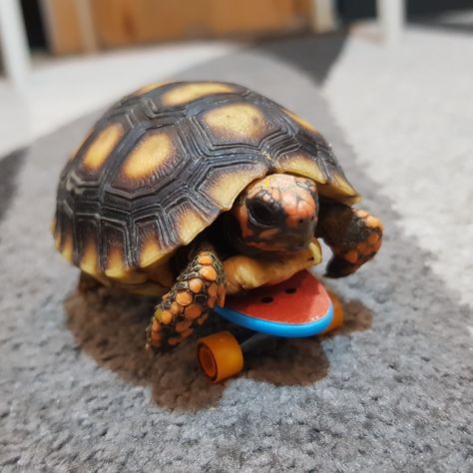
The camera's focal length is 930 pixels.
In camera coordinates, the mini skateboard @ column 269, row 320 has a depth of 0.191 m.
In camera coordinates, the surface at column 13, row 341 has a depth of 0.224 m.
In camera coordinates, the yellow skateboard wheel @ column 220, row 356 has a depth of 0.193 m.
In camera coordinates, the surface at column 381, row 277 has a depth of 0.227 m.
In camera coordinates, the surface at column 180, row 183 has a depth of 0.197 m.
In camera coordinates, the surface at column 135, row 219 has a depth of 0.201 m.
